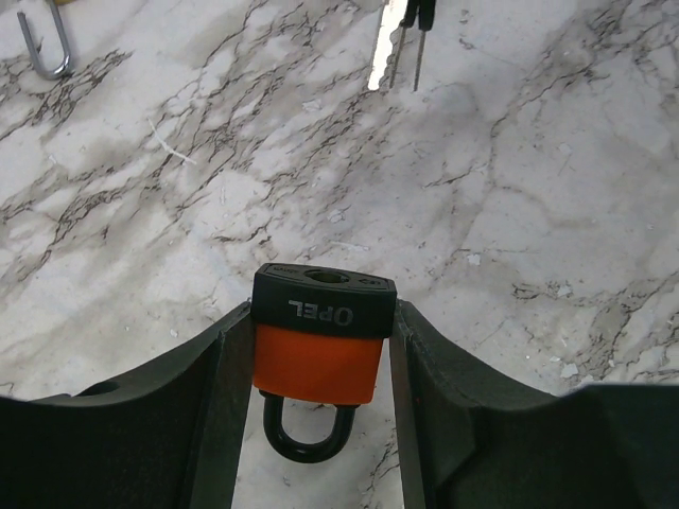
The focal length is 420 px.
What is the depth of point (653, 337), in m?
0.197
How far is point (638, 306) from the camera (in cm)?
20.1
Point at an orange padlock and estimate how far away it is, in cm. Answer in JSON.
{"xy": [324, 320], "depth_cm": 12.7}
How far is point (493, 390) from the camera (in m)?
0.072
